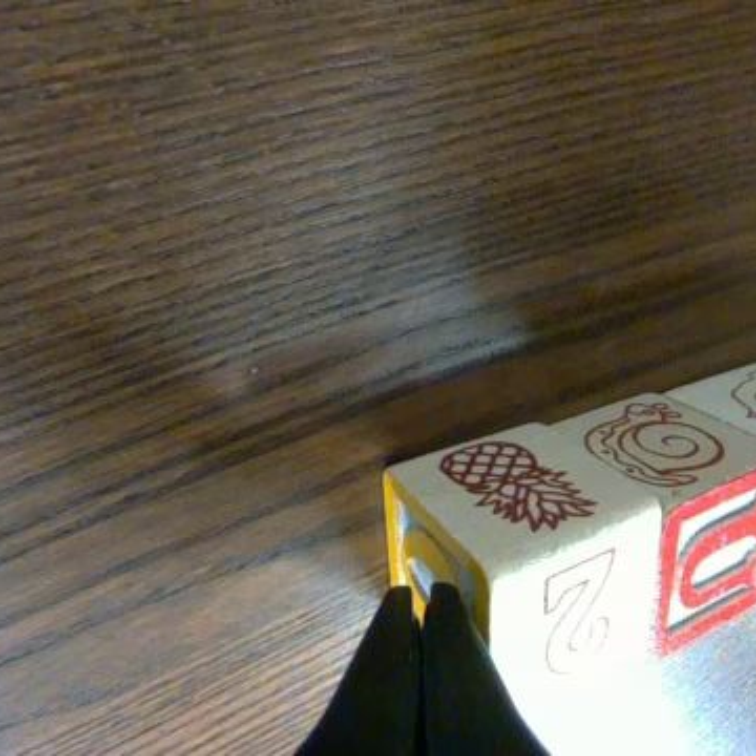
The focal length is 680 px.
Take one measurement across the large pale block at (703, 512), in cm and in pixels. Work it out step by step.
Physical size ≈ 4.1 cm
Edge pixels: (648, 395), (749, 607)
Size in pixels = √((749 − 648)² + (607 − 395)²) = 235 px
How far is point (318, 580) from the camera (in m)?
0.109
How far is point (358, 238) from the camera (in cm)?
9.4
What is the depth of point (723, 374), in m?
0.141
